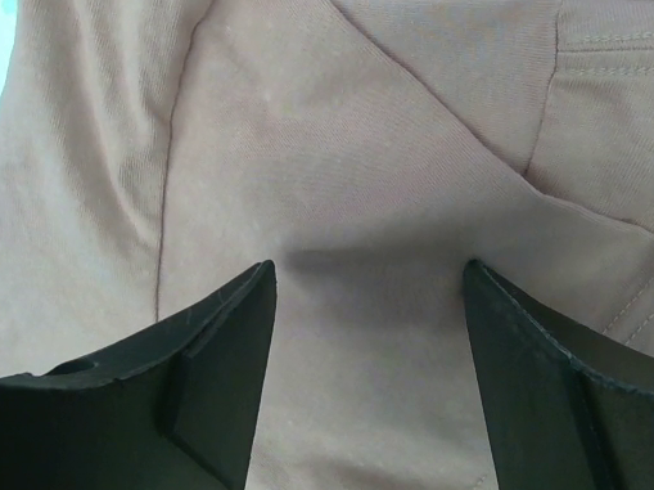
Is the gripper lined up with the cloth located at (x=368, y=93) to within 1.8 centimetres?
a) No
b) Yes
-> a
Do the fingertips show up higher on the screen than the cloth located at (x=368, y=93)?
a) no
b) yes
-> a
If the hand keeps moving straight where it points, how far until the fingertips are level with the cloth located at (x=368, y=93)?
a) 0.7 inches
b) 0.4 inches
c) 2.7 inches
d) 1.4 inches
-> d
